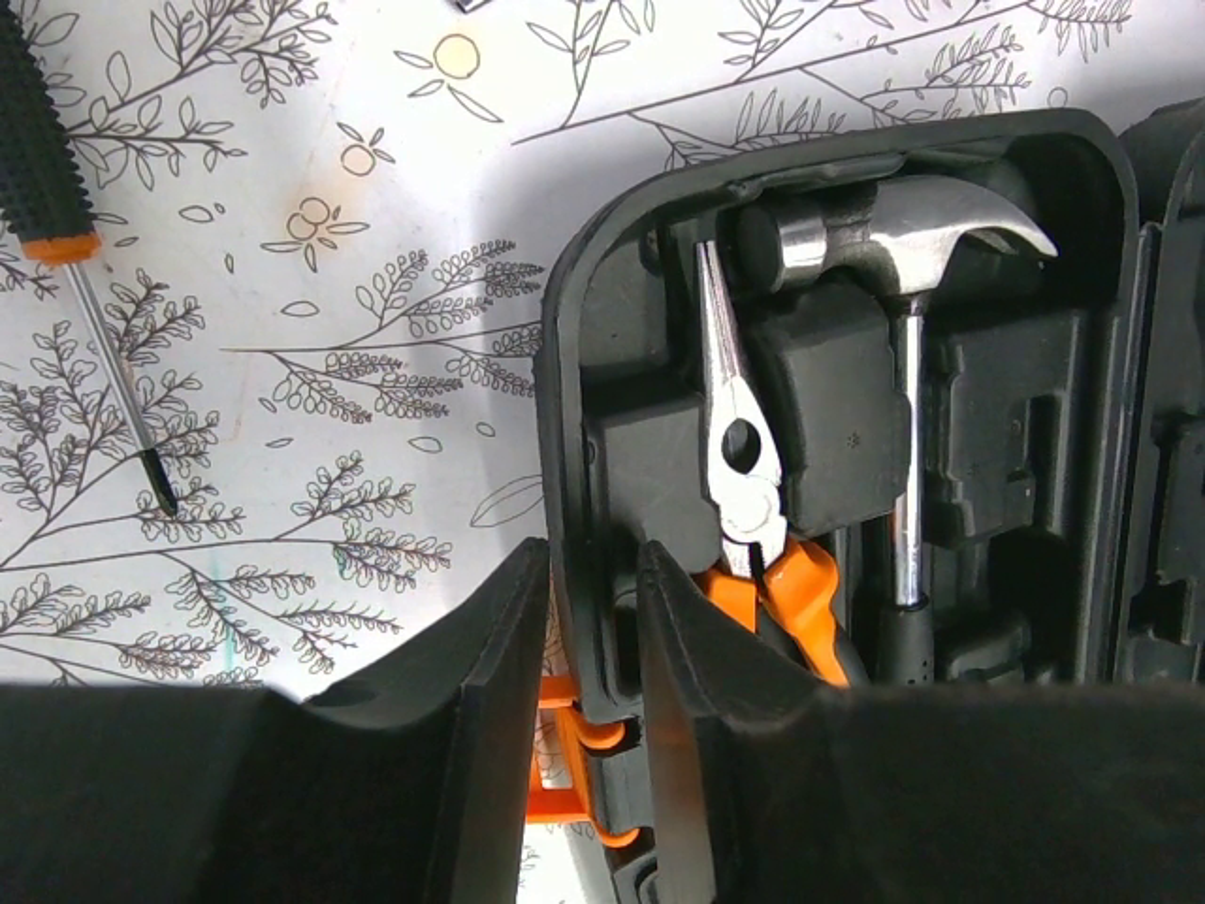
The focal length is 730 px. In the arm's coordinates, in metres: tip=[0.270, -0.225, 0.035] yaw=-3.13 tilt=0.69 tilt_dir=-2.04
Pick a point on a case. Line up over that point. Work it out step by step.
Case: at (1064, 368)
Where the gripper would land: (588, 553)
Error right in the image ~ 0.122 m
Error up in the image ~ 0.034 m
Image right, in the arm's axes = (cos(yaw), sin(yaw)) = (cos(-3.13), sin(-3.13)) = (-1.000, -0.012)
Image up, in the arm's axes = (-sin(yaw), cos(yaw)) = (0.012, -1.000)
Move = error right * image right + error up * image up = 0.122 * (-1.000, -0.012) + 0.034 * (0.012, -1.000) = (-0.122, -0.035) m
Goal = tip + move = (0.270, -0.225) + (-0.122, -0.035) = (0.148, -0.260) m
Distance to move = sqrt((-0.122)**2 + (-0.035)**2) = 0.127 m
Already lined up (within 0.02 m)? 0.127 >= 0.02, so no
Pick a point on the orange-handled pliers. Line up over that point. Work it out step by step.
Orange-handled pliers: at (793, 575)
Where the gripper would land: (588, 553)
Error right in the image ~ 0.049 m
Error up in the image ~ -0.012 m
Image right, in the arm's axes = (cos(yaw), sin(yaw)) = (cos(-3.13), sin(-3.13)) = (-1.000, -0.012)
Image up, in the arm's axes = (-sin(yaw), cos(yaw)) = (0.012, -1.000)
Move = error right * image right + error up * image up = 0.049 * (-1.000, -0.012) + (-0.012) * (0.012, -1.000) = (-0.049, 0.011) m
Goal = tip + move = (0.270, -0.225) + (-0.049, 0.011) = (0.221, -0.214) m
Distance to move = sqrt((-0.049)**2 + 0.011**2) = 0.050 m
Already lined up (within 0.02 m)? 0.050 >= 0.02, so no
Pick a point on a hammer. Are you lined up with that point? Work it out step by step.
Hammer: at (893, 230)
Where the gripper would land: (588, 553)
Error right in the image ~ 0.068 m
Error up in the image ~ 0.064 m
Image right, in the arm's axes = (cos(yaw), sin(yaw)) = (cos(-3.13), sin(-3.13)) = (-1.000, -0.012)
Image up, in the arm's axes = (-sin(yaw), cos(yaw)) = (0.012, -1.000)
Move = error right * image right + error up * image up = 0.068 * (-1.000, -0.012) + 0.064 * (0.012, -1.000) = (-0.067, -0.065) m
Goal = tip + move = (0.270, -0.225) + (-0.067, -0.065) = (0.203, -0.290) m
Distance to move = sqrt((-0.067)**2 + (-0.065)**2) = 0.093 m
Lined up (within 0.02 m)? 0.093 >= 0.02, so no
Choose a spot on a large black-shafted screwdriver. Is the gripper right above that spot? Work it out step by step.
Large black-shafted screwdriver: at (44, 198)
Where the gripper would land: (588, 553)
Error right in the image ~ -0.087 m
Error up in the image ~ 0.068 m
Image right, in the arm's axes = (cos(yaw), sin(yaw)) = (cos(-3.13), sin(-3.13)) = (-1.000, -0.012)
Image up, in the arm's axes = (-sin(yaw), cos(yaw)) = (0.012, -1.000)
Move = error right * image right + error up * image up = -0.087 * (-1.000, -0.012) + 0.068 * (0.012, -1.000) = (0.088, -0.067) m
Goal = tip + move = (0.270, -0.225) + (0.088, -0.067) = (0.358, -0.292) m
Distance to move = sqrt(0.088**2 + (-0.067)**2) = 0.111 m
Lined up (within 0.02 m)? 0.111 >= 0.02, so no
